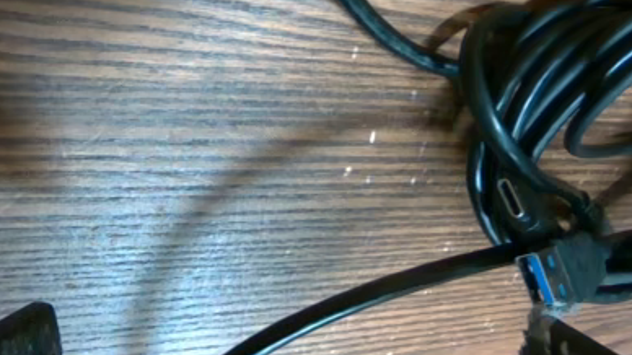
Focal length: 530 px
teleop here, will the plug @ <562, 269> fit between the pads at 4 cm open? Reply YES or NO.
YES
